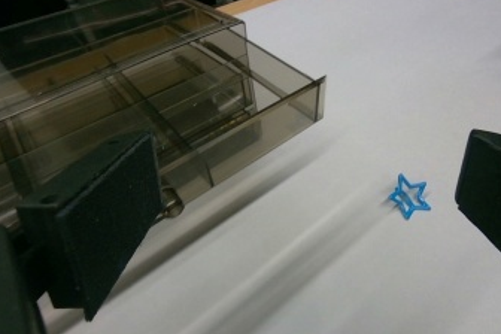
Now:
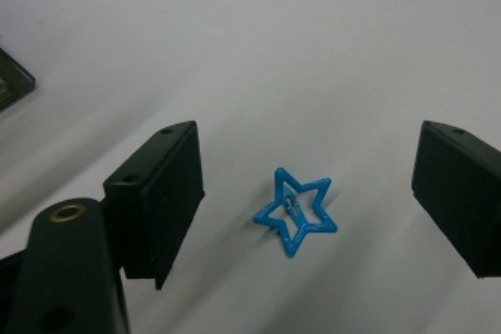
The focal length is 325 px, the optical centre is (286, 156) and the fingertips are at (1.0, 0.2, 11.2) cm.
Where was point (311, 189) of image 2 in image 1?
[416, 187]
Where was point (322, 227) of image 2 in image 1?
[422, 207]
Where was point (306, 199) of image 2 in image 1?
[413, 192]
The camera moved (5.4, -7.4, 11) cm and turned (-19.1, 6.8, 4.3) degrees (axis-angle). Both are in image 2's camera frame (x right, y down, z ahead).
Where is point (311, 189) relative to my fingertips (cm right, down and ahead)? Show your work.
Same point in image 1: (416, 187)
Lens distortion: small
With the camera's turn undone = (416, 187) rotated by (19.1, -6.8, -4.3) degrees = (374, 70)
Shift in y = 70 - 189 = -119 px
Pixels from centre = 70 - 156 = -86 px
Depth = (focal length * move down - pixels from centre * move ahead) / shift = (325 * (-7.4) - (-86) * 11) / (-119) = (-2405 - (-946)) / (-119) = -1459 / (-119) = 12.3 cm
Right of the camera = (x - centre x) * depth / focal length = (311 - 286) * 12.3 / 325 = 0.9 cm
Down from the camera = (y - centre y) * depth / focal length = (189 - 156) * 12.3 / 325 = 1.2 cm
From the fingertips = (right, down, depth) - fingertips = (0.9, 1.2, 12.3) - (1.0, 0.2, 11.2) = (-0.1, 1.0, 1.1) cm
Between the fingers? maybe
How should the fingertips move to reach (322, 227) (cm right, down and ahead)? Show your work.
Same point in image 1: (422, 207)
Lens distortion: small
With the camera's turn undone = (422, 207) rotated by (19.1, -6.8, -4.3) degrees = (379, 89)
Shift in y = 89 - 227 = -138 px
Pixels from centre = 89 - 156 = -67 px
Depth = (focal length * move down - pixels from centre * move ahead) / shift = (325 * (-7.4) - (-67) * 11) / (-138) = (-2405 - (-737)) / (-138) = -1668 / (-138) = 12.1 cm
Right of the camera = (x - centre x) * depth / focal length = (322 - 286) * 12.1 / 325 = 1.3 cm
Down from the camera = (y - centre y) * depth / focal length = (227 - 156) * 12.1 / 325 = 2.6 cm
From the fingertips = (right, down, depth) - fingertips = (1.3, 2.6, 12.1) - (1.0, 0.2, 11.2) = (0.3, 2.4, 0.9) cm
Between the fingers? no
